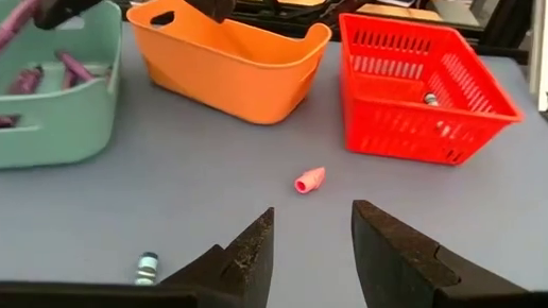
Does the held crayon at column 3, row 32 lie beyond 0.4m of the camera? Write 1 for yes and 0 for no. 0
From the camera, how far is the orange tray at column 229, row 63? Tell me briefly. 0.246m or so.
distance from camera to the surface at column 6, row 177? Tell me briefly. The depth is 0.212m.
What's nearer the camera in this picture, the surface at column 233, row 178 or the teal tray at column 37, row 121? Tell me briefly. That would be the teal tray at column 37, row 121.
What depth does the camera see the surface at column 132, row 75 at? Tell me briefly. 0.315m or so.
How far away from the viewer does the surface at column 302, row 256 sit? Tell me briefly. I'd estimate 0.192m.
